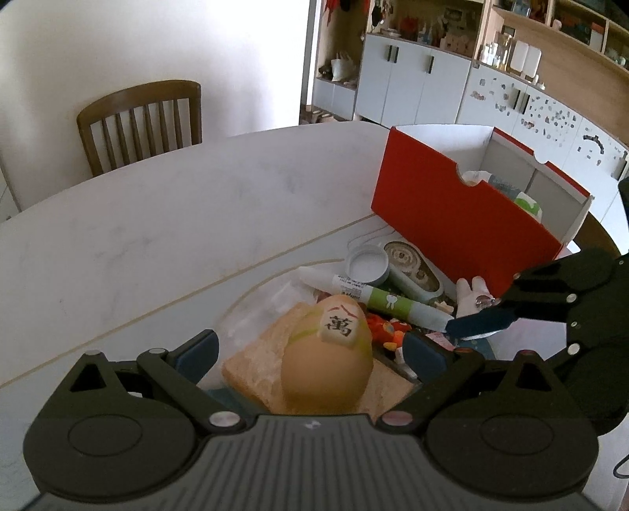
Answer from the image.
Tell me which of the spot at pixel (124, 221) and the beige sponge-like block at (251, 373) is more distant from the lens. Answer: The spot at pixel (124, 221).
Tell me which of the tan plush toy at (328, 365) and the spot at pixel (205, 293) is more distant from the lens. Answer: The spot at pixel (205, 293).
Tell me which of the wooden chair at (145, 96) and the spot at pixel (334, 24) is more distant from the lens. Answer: The spot at pixel (334, 24).
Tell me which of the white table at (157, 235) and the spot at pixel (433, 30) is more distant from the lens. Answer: The spot at pixel (433, 30).
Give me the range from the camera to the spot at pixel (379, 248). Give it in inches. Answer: Around 10.4 inches.
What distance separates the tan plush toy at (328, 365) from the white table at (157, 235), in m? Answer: Around 0.246 meters.
